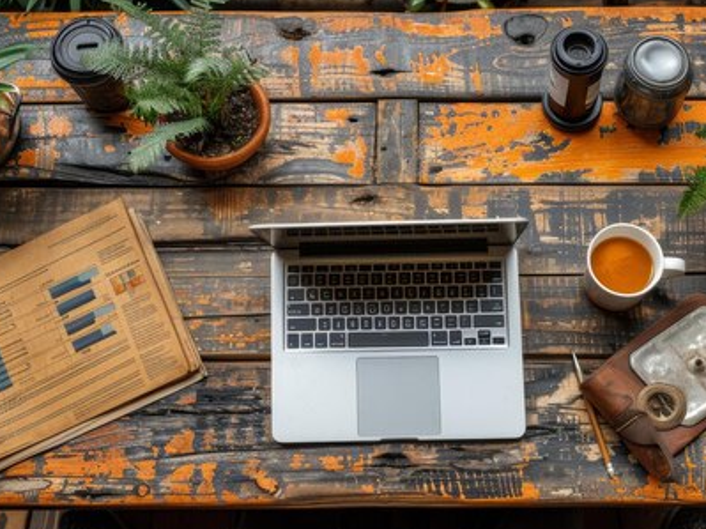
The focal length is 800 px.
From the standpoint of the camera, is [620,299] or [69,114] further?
[69,114]

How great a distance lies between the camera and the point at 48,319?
1389mm

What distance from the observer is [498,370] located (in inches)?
51.1

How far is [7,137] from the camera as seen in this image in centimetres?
145

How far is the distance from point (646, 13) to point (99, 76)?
3.28 feet

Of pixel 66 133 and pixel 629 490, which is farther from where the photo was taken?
pixel 66 133

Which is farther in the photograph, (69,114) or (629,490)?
(69,114)

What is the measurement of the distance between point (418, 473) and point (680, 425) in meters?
0.42

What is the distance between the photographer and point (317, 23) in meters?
1.52

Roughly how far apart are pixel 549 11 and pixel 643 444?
81cm

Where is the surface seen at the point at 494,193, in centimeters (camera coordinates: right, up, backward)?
(25, 12, -140)

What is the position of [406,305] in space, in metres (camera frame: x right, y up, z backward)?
(0.09, -0.07, -1.34)

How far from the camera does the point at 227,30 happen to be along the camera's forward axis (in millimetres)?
1530

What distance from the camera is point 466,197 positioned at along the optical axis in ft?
4.59

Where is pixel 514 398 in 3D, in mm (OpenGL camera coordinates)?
(261, -218, -1283)

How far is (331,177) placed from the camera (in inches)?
56.3

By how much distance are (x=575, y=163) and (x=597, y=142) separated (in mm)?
56

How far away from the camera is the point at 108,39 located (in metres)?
1.41

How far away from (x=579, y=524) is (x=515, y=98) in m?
0.83

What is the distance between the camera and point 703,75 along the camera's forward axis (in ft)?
4.71

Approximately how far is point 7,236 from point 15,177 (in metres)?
0.11
